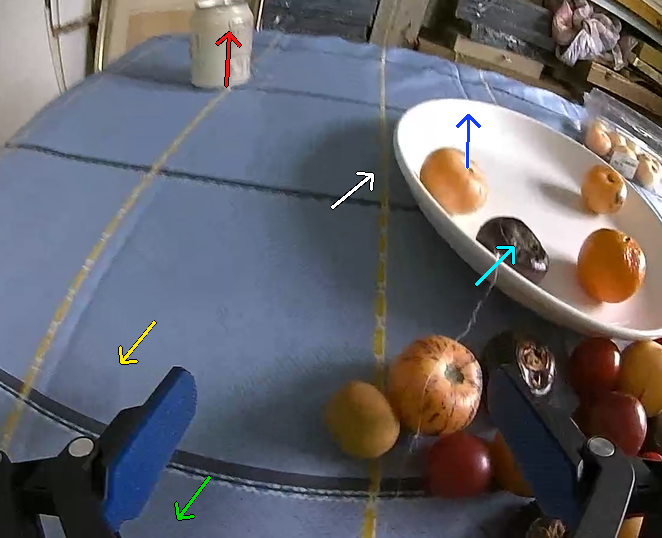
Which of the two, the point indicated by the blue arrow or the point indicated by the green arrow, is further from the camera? The point indicated by the blue arrow.
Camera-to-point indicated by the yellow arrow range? ~142 millimetres.
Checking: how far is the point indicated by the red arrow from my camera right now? ~286 millimetres.
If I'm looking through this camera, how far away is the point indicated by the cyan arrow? ~173 millimetres.
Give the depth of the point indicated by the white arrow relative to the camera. ~257 millimetres.
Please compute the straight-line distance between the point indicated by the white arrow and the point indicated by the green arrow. ~237 millimetres.
